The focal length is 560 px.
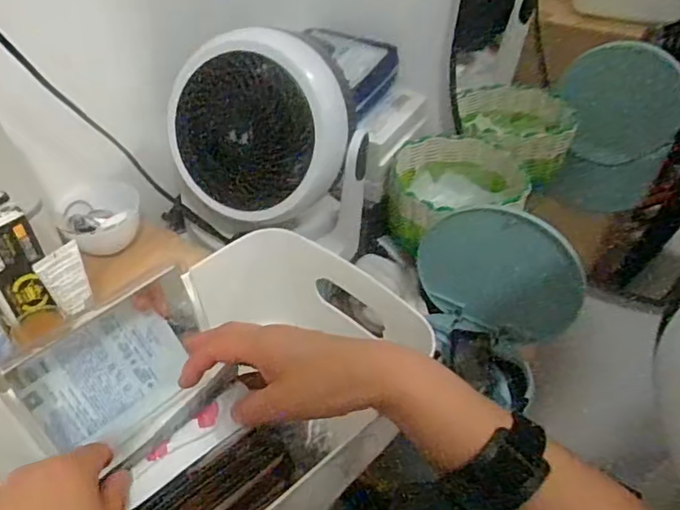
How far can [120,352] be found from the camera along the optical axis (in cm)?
49.3

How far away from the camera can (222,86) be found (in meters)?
0.598

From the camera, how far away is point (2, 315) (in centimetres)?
48.8

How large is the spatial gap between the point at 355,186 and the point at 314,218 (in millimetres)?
102

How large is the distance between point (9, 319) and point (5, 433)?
6.33 inches

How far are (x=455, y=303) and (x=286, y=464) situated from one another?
38.4 centimetres

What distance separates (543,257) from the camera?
62.1cm

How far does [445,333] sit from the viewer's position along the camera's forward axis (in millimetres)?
714

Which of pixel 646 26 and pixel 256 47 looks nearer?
pixel 256 47

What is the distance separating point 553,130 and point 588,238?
18.4cm

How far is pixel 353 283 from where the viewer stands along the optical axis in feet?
1.539

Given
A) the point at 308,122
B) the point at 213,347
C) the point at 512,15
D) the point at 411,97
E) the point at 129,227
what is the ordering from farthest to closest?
the point at 512,15
the point at 411,97
the point at 129,227
the point at 308,122
the point at 213,347

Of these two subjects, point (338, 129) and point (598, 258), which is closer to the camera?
point (338, 129)

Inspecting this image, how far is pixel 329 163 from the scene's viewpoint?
2.020ft

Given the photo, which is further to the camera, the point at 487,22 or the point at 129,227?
the point at 487,22

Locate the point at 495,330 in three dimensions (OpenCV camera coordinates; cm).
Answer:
(18.7, 9.5, 70.4)

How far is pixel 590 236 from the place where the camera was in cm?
97.5

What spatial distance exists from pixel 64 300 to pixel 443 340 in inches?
17.58

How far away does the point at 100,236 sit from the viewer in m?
0.630

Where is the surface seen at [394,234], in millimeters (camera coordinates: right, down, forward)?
(75, -26, 826)

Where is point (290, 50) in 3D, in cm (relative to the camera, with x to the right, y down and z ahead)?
(-5.4, -20.7, 60.0)

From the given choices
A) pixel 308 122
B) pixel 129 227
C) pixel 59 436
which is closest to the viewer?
pixel 59 436

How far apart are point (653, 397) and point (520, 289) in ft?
0.547
